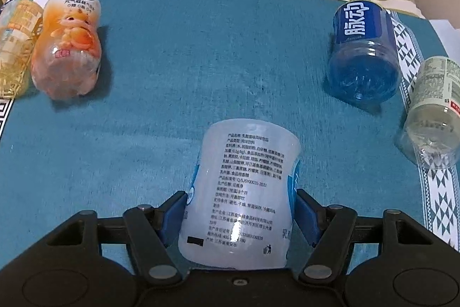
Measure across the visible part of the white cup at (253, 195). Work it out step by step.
True size ~ 5.2 cm
Edges: (191, 186), (294, 201)
Size in the image = sqrt((294 - 191)**2 + (201 - 186)**2) = 104 px
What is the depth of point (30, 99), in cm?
18.3
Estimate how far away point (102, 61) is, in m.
0.21
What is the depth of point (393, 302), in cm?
4.4
